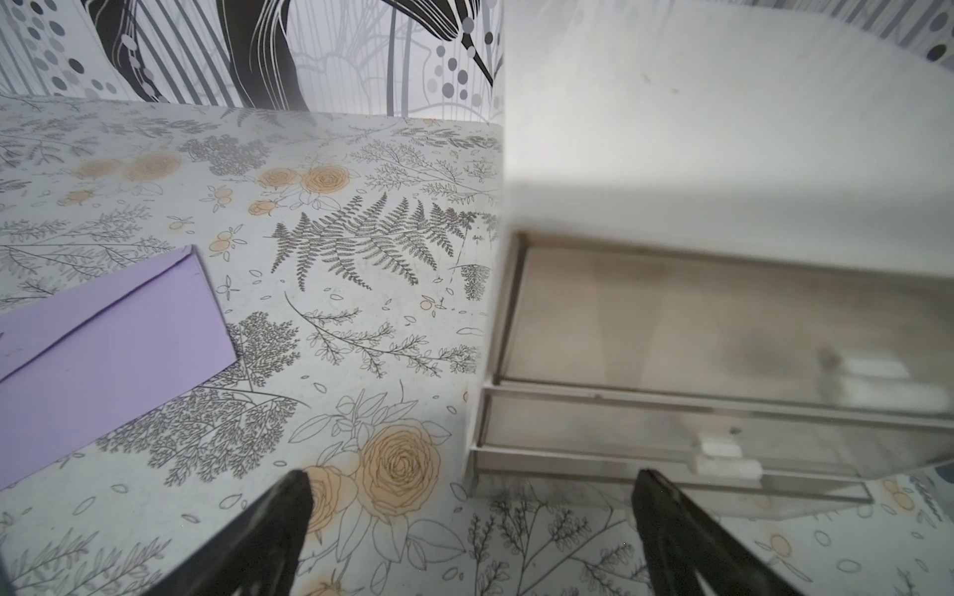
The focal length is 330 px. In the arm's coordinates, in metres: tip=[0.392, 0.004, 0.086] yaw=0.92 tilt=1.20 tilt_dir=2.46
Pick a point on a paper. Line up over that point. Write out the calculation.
Paper: at (107, 348)
Going straight down, the gripper lands at: (462, 536)
Gap right in the picture ~ -0.202 m
Gap up in the picture ~ 0.077 m
Picture right, in the arm's axes = (cos(yaw), sin(yaw)) = (cos(0.92), sin(0.92)) = (0.606, 0.796)
Picture up, in the arm's axes = (-sin(yaw), cos(yaw)) = (-0.796, 0.606)
Move = gap right * picture right + gap up * picture up = -0.202 * (0.606, 0.796) + 0.077 * (-0.796, 0.606) = (-0.184, -0.114) m
Target = tip + move = (0.392, 0.004) + (-0.184, -0.114) = (0.208, -0.110) m
Length of the move = sqrt((-0.184)**2 + (-0.114)**2) = 0.216 m
Lined up to begin with (within 0.02 m)? 0.216 >= 0.02, so no
